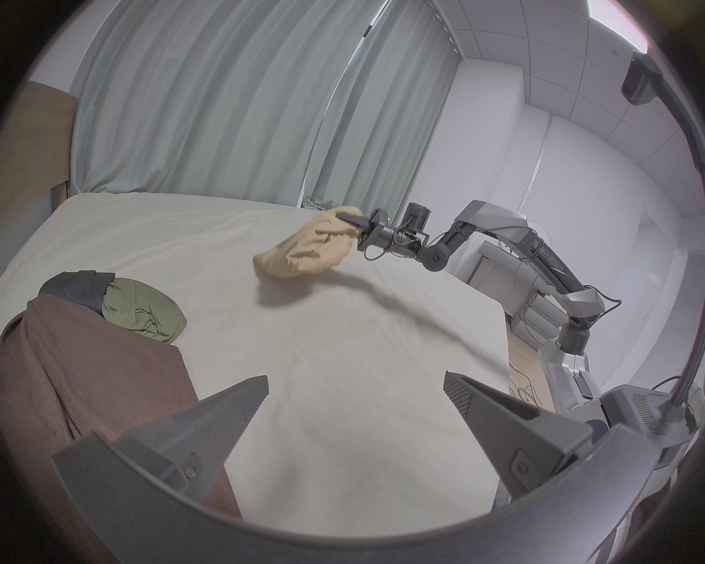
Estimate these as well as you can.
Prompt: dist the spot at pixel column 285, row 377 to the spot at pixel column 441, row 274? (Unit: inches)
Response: It comes to 38.9 in.

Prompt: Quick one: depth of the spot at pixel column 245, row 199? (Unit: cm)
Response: Maybe 104.9 cm.

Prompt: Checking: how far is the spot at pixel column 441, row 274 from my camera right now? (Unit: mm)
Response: Looks like 1003 mm.

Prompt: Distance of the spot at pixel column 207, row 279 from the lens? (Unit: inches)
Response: Roughly 12.5 in from the viewpoint.

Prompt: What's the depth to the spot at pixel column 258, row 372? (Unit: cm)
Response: Its depth is about 21.8 cm.

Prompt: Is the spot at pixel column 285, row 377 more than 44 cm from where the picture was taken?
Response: No.

